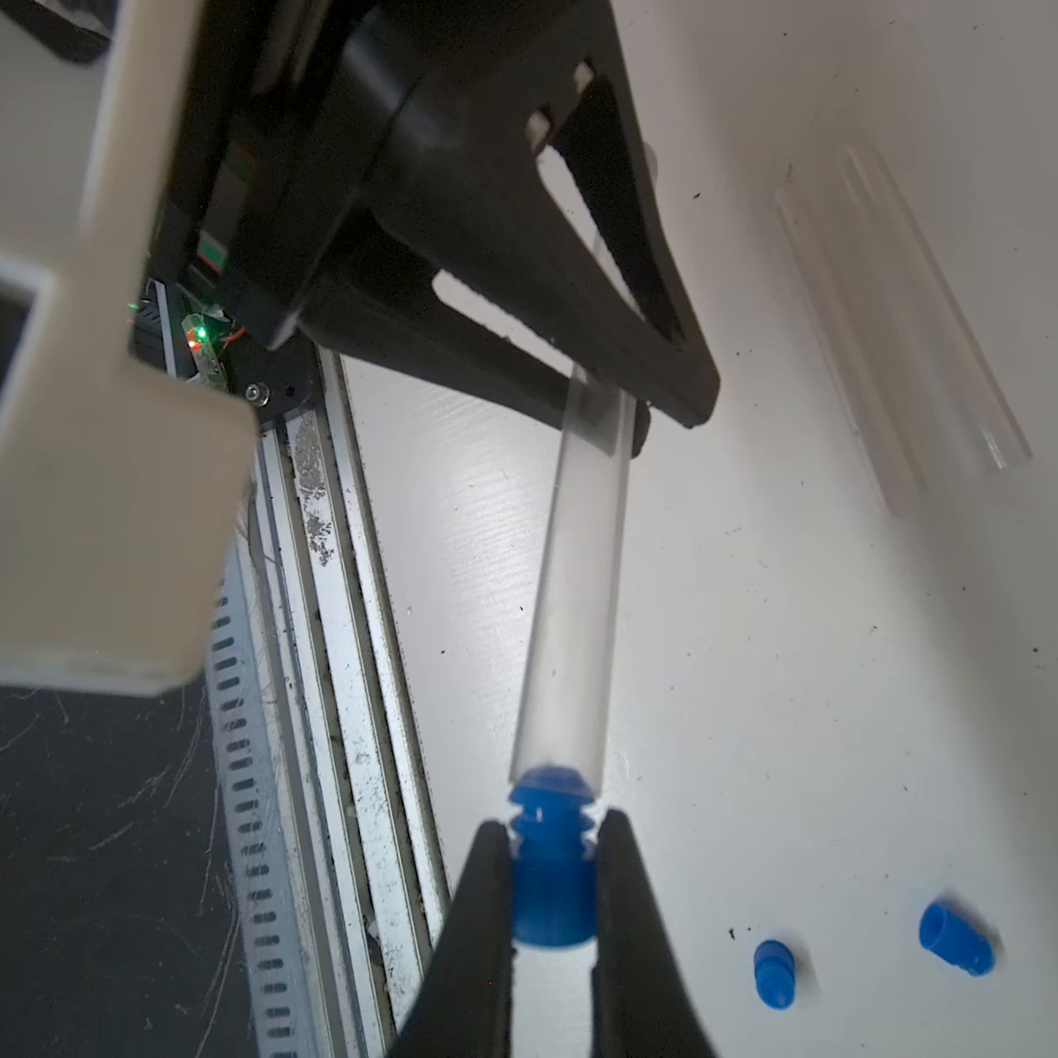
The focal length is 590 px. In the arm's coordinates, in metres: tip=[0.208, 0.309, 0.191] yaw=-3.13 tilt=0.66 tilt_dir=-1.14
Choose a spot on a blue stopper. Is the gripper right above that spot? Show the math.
Blue stopper: at (554, 892)
Spot straight below the gripper: (539, 856)
Gap right in the picture ≈ 0.006 m
Gap up in the picture ≈ 0.000 m
Picture right, in the arm's axes = (cos(yaw), sin(yaw)) = (cos(-3.13), sin(-3.13)) = (-1.000, -0.012)
Picture up, in the arm's axes = (-sin(yaw), cos(yaw)) = (0.012, -1.000)
Move = gap right × picture right + gap up × picture up = 0.006 × (-1.000, -0.012) + 0.000 × (0.012, -1.000) = (-0.006, 0.000) m
Target = tip + move = (0.208, 0.309) + (-0.006, 0.000) = (0.202, 0.309) m
Length of the move = √((-0.006)² + 0.000²) = 0.006 m
Lined up (within 0.02 m)? 0.006 < 0.02, so yes
